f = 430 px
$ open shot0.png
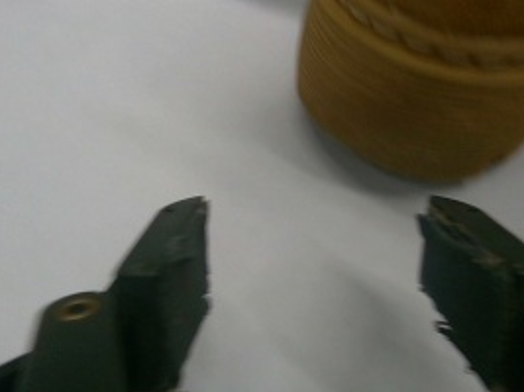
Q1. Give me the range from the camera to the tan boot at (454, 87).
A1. 0.11 m

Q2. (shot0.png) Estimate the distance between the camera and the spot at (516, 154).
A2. 0.15 m

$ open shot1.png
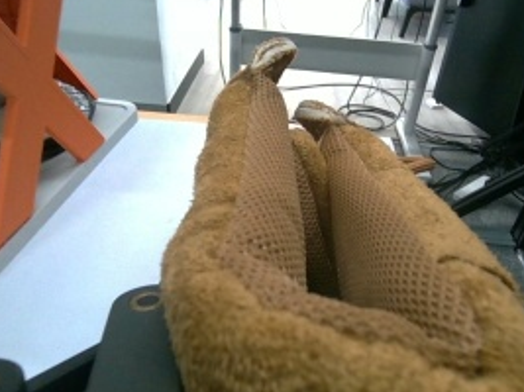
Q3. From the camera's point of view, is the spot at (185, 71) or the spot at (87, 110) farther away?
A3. the spot at (185, 71)

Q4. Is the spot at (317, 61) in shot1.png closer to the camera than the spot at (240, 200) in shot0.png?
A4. no

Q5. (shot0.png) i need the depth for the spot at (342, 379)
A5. 0.11 m

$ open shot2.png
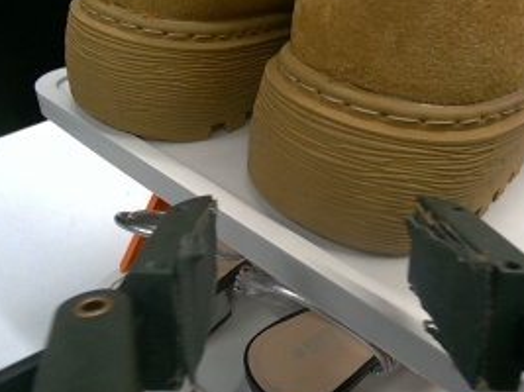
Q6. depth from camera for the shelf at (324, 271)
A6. 0.12 m

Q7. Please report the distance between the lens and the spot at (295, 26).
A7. 0.14 m

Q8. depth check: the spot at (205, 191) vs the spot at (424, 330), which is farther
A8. the spot at (205, 191)

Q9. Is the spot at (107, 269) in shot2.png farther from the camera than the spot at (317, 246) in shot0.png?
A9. yes

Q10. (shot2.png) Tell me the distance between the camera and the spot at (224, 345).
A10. 0.28 m

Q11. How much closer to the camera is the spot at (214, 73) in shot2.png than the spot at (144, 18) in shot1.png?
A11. 1.47 m

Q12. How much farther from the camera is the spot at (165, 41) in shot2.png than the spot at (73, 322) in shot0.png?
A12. 0.09 m

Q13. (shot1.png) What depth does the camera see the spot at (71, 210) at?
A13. 0.31 m

